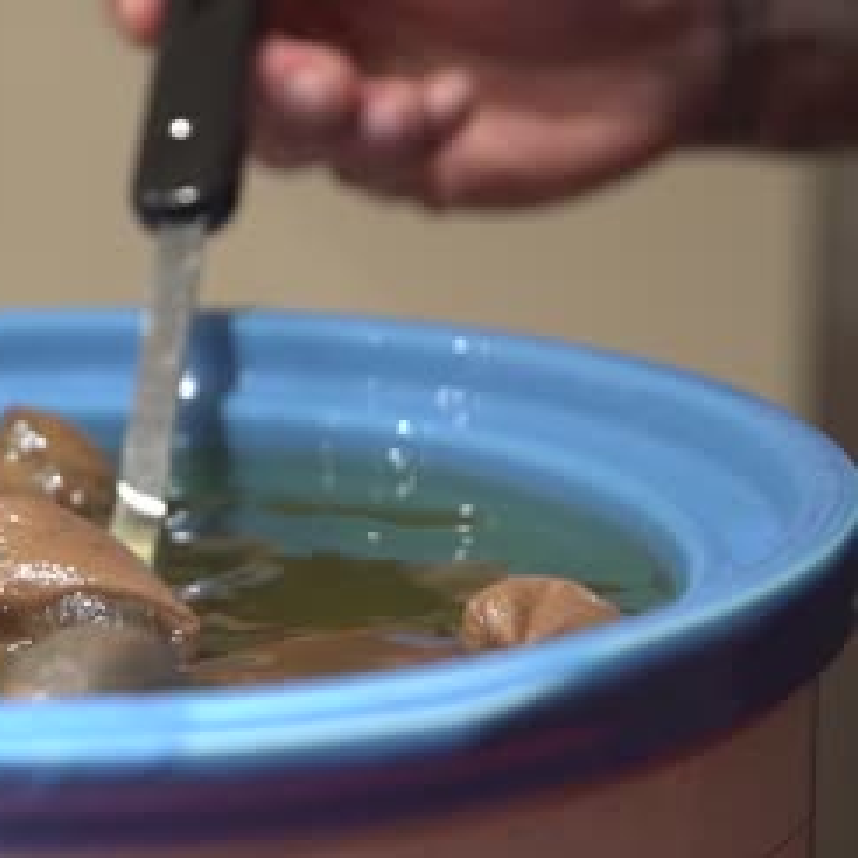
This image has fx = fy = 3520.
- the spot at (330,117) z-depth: 26 inches
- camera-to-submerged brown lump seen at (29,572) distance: 21 inches
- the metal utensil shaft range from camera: 23 inches
